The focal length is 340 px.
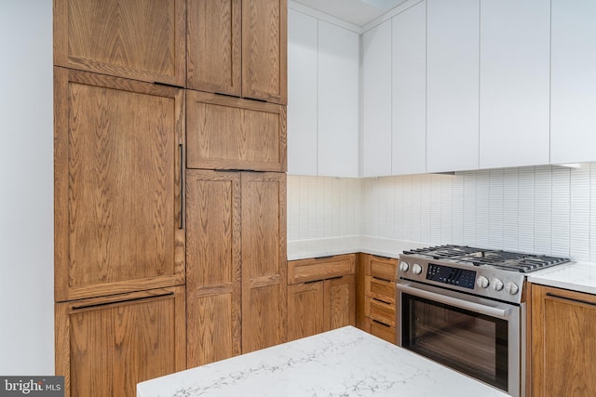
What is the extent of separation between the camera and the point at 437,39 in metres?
2.42

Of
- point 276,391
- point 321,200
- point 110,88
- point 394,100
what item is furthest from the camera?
point 321,200

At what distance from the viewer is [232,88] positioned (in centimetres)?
210

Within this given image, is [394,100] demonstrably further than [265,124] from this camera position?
Yes

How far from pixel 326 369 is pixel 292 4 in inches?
101

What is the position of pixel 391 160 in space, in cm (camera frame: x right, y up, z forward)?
(75, 31, 275)

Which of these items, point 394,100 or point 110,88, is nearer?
point 110,88

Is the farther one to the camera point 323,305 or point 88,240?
point 323,305

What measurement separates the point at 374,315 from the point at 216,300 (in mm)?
1266

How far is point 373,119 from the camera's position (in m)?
2.89

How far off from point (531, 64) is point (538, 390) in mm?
1735

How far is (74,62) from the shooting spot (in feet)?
5.36

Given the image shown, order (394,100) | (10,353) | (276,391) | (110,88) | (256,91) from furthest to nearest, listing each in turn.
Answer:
1. (394,100)
2. (256,91)
3. (110,88)
4. (10,353)
5. (276,391)

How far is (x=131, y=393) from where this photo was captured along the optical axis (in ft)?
5.78

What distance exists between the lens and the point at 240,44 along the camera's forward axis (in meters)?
2.13

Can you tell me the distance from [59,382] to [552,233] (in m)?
2.82

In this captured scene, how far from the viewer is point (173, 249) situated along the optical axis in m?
1.90

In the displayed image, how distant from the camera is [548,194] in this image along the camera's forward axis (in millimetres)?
2156

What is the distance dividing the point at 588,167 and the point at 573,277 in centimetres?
74

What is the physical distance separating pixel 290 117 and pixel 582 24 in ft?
5.81

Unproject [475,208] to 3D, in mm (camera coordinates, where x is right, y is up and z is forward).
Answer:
(1315, -76, 2539)

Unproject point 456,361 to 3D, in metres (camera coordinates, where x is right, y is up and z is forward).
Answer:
(0.93, -0.95, 2.01)

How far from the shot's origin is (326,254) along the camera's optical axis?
257 cm
